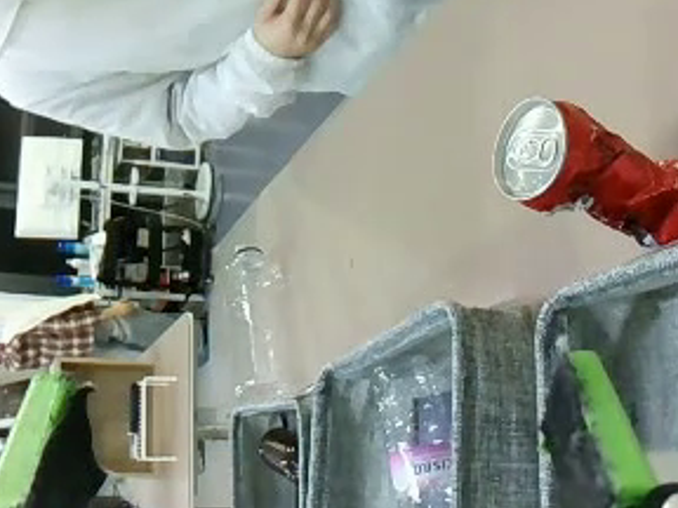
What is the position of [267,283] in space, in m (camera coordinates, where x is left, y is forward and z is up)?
(0.102, 1.218, -0.043)

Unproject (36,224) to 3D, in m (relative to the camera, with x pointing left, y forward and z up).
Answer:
(1.991, 5.402, 0.168)

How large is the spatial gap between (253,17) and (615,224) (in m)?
0.642

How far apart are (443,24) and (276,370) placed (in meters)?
0.569

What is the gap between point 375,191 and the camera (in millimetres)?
883

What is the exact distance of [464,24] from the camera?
2.355 ft

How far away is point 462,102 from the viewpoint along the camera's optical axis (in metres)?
0.719

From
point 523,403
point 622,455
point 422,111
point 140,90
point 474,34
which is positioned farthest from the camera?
point 140,90

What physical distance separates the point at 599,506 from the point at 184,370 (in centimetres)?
223.5

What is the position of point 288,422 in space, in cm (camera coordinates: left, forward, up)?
(6.0, 103.0, -20.6)

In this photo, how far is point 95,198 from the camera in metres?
5.312

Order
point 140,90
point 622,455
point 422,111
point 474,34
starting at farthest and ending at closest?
point 140,90 > point 422,111 > point 474,34 > point 622,455

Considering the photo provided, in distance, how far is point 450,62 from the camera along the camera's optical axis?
740 millimetres

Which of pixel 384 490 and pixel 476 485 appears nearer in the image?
pixel 476 485

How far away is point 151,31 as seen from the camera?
95.4 cm

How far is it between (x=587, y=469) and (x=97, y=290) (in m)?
4.753

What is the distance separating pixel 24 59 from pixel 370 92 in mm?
421

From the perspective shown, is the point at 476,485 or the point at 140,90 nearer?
the point at 476,485

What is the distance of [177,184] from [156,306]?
1043 millimetres

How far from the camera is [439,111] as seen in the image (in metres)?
0.755

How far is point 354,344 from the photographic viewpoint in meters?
0.917

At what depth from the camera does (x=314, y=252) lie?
1.047 meters

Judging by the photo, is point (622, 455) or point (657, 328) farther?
point (657, 328)
